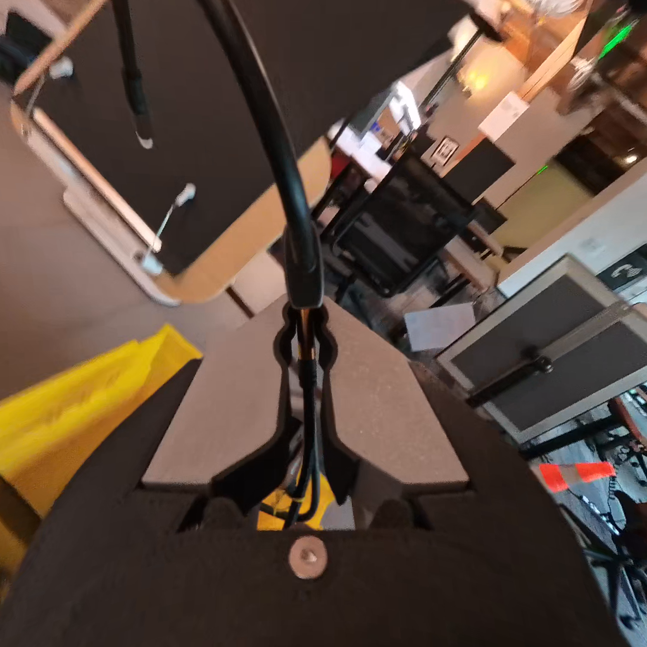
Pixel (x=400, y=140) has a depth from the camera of 273.2 cm.
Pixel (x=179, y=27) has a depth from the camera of 36.4 cm.
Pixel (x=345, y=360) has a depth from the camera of 9.6 cm.
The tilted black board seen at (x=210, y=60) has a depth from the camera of 36.1 cm.
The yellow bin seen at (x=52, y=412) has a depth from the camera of 22.4 cm.
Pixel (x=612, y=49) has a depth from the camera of 451.9 cm.
